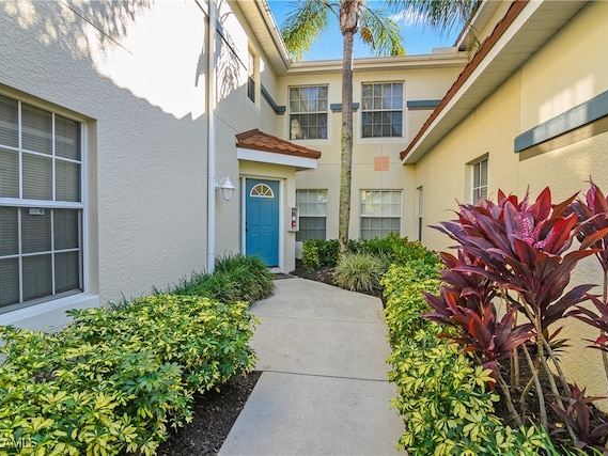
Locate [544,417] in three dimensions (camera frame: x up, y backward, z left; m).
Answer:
(-1.14, -1.91, -1.44)

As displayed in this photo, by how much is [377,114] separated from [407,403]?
999cm

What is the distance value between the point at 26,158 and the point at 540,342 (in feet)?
14.2

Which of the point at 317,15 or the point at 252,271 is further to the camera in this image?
the point at 317,15

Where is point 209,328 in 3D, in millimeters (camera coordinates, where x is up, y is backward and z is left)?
(-879, -2797, 823)

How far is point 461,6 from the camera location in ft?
22.1

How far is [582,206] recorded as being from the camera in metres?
2.00

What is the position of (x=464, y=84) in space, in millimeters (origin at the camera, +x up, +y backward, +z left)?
(2101, -4667, -2353)

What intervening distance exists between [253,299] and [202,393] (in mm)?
3028

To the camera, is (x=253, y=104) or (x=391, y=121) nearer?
(x=253, y=104)

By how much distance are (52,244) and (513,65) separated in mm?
5597

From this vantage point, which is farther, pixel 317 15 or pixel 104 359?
pixel 317 15

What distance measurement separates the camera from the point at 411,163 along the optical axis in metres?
10.3

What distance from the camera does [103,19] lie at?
356cm

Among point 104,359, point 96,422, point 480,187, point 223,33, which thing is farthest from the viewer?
point 223,33

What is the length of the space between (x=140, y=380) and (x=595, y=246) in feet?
9.71

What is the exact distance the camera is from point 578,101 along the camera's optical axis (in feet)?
9.45

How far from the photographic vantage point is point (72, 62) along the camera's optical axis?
10.6 ft

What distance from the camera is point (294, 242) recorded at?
897 centimetres

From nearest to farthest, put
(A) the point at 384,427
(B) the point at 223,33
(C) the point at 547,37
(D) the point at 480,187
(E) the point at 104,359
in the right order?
(E) the point at 104,359 < (A) the point at 384,427 < (C) the point at 547,37 < (D) the point at 480,187 < (B) the point at 223,33

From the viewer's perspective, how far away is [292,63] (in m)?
10.4

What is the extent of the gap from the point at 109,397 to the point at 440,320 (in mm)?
2108

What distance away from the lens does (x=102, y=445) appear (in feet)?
5.11
